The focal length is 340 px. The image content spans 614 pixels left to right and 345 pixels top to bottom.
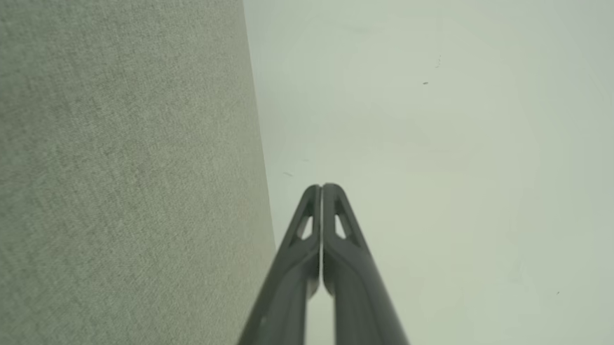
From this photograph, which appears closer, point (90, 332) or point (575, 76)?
point (90, 332)

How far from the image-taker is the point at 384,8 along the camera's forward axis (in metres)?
0.453

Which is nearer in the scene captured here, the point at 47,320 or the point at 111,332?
the point at 47,320

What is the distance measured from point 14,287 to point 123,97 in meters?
0.109

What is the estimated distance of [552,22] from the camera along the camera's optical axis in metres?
0.420

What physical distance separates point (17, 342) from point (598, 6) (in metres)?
0.618

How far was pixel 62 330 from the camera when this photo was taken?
0.154m

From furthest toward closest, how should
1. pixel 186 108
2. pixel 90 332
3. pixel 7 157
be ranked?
pixel 186 108, pixel 90 332, pixel 7 157

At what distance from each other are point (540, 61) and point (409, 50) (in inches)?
6.80

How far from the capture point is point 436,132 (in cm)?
50.1

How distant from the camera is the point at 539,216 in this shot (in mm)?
514

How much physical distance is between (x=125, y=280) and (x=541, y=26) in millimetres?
530

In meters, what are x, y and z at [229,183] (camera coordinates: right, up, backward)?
(-0.081, -0.012, -0.358)

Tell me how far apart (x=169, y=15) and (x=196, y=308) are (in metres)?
0.228

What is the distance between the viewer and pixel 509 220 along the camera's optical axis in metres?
0.525

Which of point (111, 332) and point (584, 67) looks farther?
point (584, 67)

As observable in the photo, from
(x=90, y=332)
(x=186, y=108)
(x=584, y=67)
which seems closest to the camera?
(x=90, y=332)

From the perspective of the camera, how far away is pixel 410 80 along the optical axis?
480mm

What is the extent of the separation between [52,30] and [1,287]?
0.363 feet

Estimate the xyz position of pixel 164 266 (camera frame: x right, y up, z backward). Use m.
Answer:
(-0.098, -0.065, -0.232)

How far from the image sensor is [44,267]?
14.6 cm

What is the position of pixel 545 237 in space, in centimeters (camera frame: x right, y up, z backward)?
(38.5, -10.5, -52.4)

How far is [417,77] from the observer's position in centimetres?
47.6
